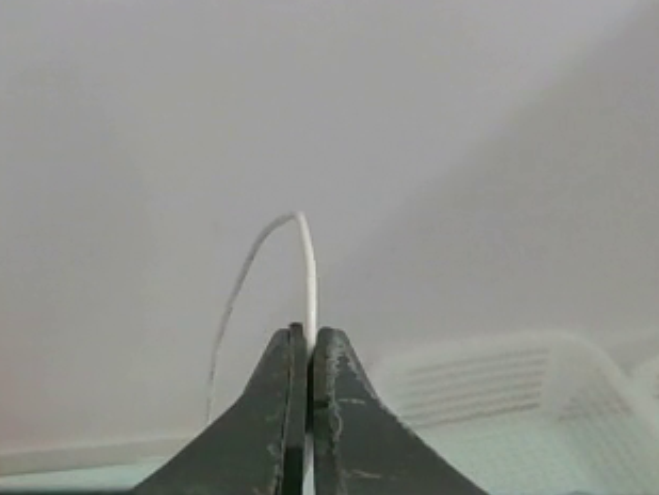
Query: Work out whether pixel column 374, row 282 or pixel column 171, row 60 is the more distant one.
Result: pixel column 374, row 282
Query: how far away is pixel column 346, row 225 from the camera in this shot
Give it in mm. Leave out the unit.
Result: 734
Query: Seen from the camera, which is farther off, pixel column 350, row 90 or pixel column 188, row 391?
Result: pixel column 188, row 391
Query: distance camera pixel column 18, row 338
Give it in mm. Leave out the unit.
Result: 724
Query: What's the as-the-crow-flies distance from pixel column 71, row 419 to pixel column 346, row 225, in mm? Leave out the unit.
Result: 330
Query: the depth at pixel column 71, row 419, in mm? Leave out the unit.
Result: 802
Query: From pixel column 350, row 90, how far is pixel column 171, row 60, in mm? Leave out the unit.
Result: 141
